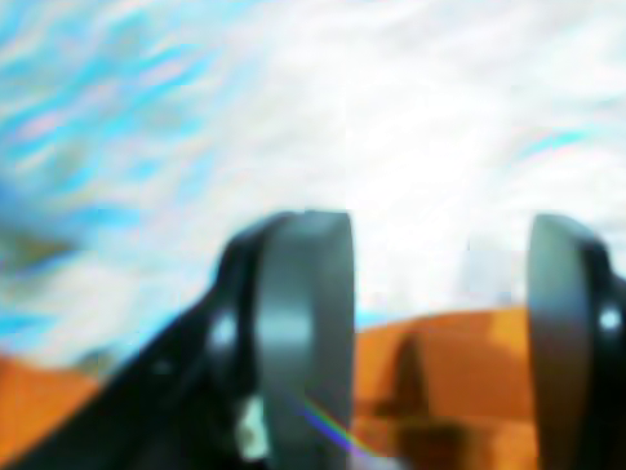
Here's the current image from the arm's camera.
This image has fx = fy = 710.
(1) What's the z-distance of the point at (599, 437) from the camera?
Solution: 0.087m
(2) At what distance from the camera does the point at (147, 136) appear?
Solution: 0.249m
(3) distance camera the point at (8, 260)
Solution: 0.238m
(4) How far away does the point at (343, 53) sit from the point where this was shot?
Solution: 0.257m
